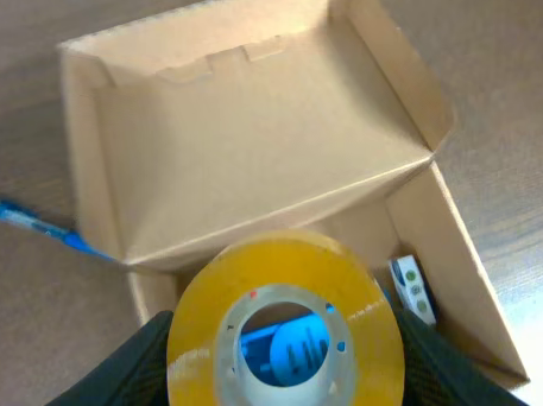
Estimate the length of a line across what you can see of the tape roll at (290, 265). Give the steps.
True size ≈ 4.6 cm
Edge pixels: (174, 318), (395, 318)
Apparent size = 395 − 174 = 221 px
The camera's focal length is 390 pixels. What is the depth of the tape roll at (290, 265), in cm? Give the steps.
Distance from the camera = focal length × true size ÷ apparent size = 390 × 4.6 ÷ 221 = 8.1 cm
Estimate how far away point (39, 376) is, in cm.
29.1
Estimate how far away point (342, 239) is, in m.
0.322
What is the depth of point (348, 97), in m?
0.256
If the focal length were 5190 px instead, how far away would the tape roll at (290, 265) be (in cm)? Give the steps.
Distance from the camera = focal length × true size ÷ apparent size = 5190 × 4.6 ÷ 221 = 108.0 cm
